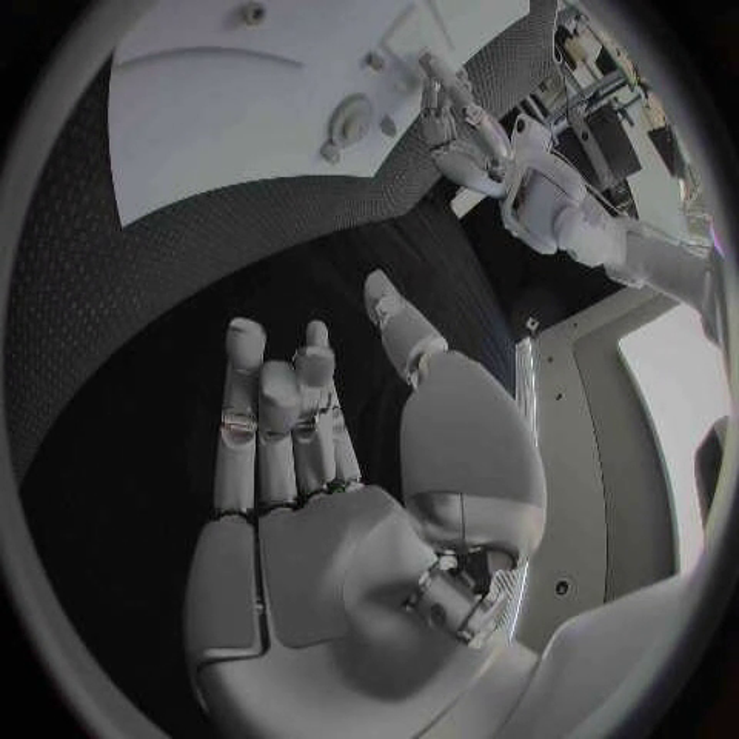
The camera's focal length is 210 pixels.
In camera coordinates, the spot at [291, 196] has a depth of 24 centimetres.
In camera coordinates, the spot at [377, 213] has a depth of 53 centimetres.
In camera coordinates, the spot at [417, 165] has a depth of 41 centimetres.
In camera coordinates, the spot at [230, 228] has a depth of 20 centimetres.
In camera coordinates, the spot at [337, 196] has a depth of 33 centimetres.
